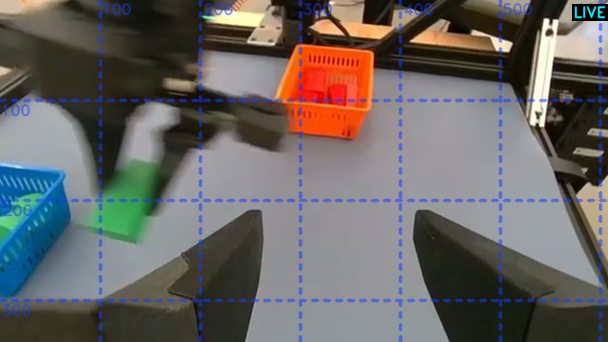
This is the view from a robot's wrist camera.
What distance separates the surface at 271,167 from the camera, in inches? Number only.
16.6
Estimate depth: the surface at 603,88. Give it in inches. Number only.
21.5
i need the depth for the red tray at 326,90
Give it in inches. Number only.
20.3
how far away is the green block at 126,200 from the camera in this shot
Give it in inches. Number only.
9.3
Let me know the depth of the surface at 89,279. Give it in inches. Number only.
12.5
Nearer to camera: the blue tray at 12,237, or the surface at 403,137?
blue tray at 12,237
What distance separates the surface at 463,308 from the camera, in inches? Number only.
3.1
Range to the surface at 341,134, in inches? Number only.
17.9
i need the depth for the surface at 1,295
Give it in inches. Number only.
11.6
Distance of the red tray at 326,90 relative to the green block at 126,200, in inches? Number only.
13.6
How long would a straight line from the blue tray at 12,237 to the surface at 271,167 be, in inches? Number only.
9.7
